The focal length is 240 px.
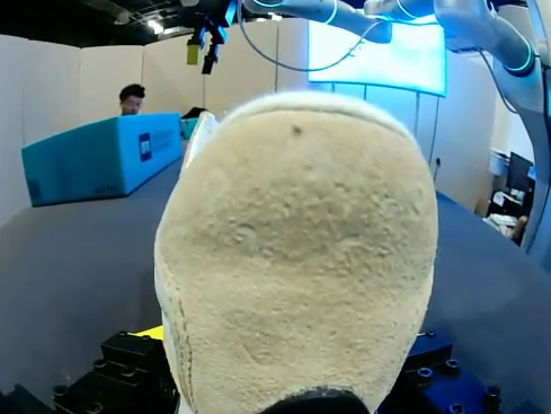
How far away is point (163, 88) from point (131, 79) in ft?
1.53

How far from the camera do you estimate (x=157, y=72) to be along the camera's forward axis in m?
2.17

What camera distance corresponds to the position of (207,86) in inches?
85.65

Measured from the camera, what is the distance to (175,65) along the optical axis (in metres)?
2.13

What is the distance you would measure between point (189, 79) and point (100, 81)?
3.348ft

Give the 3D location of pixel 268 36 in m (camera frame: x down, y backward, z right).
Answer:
(-1.642, -1.863, -0.069)

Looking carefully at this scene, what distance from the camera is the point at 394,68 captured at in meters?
1.31

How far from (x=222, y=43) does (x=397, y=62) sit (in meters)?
1.43

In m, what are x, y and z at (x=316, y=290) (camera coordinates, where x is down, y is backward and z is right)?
(0.017, -0.046, 0.008)

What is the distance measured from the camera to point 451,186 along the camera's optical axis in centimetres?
211.6

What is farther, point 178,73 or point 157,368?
point 178,73

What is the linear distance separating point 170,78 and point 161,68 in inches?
7.91

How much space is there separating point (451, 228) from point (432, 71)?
1.51 m

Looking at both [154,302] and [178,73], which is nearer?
[154,302]

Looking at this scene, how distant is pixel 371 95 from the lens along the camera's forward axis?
6.232 ft

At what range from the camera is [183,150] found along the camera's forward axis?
2.671 ft

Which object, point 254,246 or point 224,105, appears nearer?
point 254,246

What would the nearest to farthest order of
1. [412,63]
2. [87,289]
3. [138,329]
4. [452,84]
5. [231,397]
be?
[231,397] → [138,329] → [87,289] → [412,63] → [452,84]

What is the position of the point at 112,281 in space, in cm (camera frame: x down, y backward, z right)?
(6.0, -16.2, -14.1)

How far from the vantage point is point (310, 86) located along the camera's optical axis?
1.97 meters

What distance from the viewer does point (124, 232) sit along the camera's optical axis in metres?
0.24

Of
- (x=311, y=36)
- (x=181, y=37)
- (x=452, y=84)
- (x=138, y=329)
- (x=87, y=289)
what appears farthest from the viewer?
(x=181, y=37)

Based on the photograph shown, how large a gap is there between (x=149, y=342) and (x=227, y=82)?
2.49 metres
